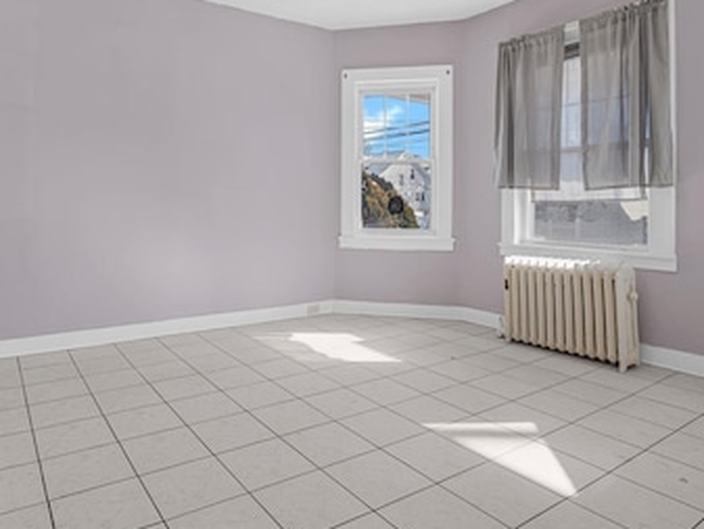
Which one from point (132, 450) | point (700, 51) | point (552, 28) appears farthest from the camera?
point (552, 28)

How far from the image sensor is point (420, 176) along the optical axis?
16.3 feet

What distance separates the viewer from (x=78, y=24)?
132 inches

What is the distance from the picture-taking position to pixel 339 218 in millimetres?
4996

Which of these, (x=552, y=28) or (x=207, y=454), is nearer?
(x=207, y=454)

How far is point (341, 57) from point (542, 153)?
2.05m

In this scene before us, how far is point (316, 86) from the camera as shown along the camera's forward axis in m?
4.74

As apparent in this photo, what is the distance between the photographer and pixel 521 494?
2.18 meters

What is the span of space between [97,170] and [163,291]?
1.11 m

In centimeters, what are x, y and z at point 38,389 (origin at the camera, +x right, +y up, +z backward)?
(-185, -72, -286)

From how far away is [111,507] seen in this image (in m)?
1.88

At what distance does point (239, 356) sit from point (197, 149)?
1.75 metres

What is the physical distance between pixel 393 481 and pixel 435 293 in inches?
116

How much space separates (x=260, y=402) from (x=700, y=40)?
349cm

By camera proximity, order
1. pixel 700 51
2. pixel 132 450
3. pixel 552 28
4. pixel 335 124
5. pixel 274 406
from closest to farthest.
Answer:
pixel 132 450 < pixel 274 406 < pixel 700 51 < pixel 552 28 < pixel 335 124

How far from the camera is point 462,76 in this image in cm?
470

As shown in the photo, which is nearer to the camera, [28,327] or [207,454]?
[207,454]

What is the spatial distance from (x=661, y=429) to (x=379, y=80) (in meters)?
3.44

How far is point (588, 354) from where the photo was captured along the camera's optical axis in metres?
3.88

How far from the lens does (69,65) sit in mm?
3348

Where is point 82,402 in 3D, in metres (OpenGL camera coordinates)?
(-1.51, -0.75, -2.74)

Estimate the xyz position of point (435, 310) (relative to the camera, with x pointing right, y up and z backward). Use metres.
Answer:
(0.72, -0.38, -5.03)

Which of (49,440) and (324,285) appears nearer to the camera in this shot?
(49,440)
